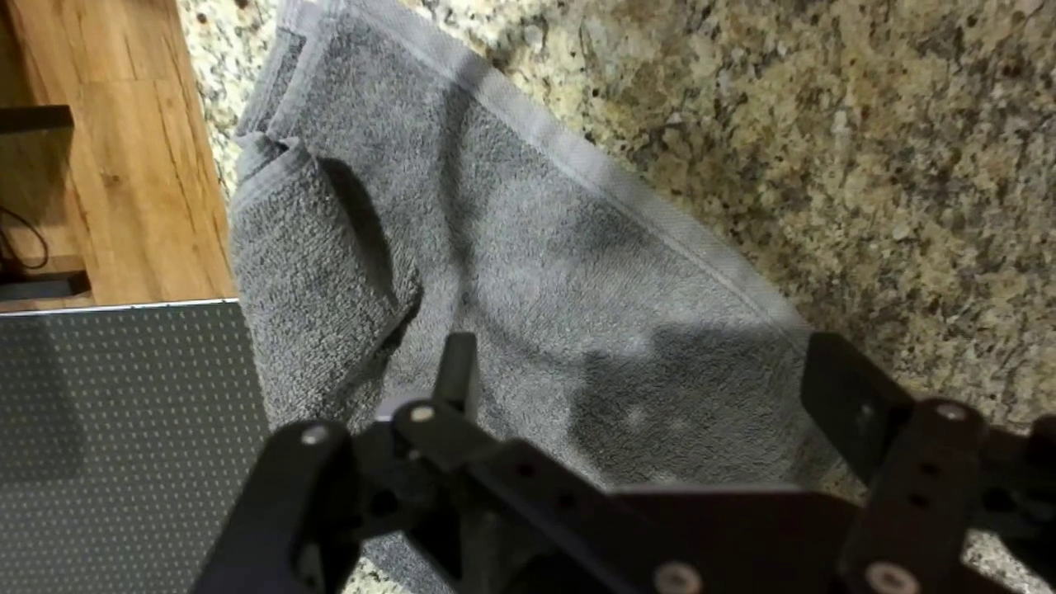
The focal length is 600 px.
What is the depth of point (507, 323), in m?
0.346
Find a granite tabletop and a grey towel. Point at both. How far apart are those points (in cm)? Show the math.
Granite tabletop: at (834, 132), depth ≈ 32.5 cm
Grey towel: at (529, 239), depth ≈ 33.8 cm
Gap across the image ≈ 17.4 cm
Depth gap = 33.8 - 32.5 = 1.3 cm
Distance = sqrt(gap across the image^2 + depth gap^2) = sqrt(17.4^2 + 1.3^2) = 17.4 cm
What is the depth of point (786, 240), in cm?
34.5
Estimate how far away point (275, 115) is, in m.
0.318
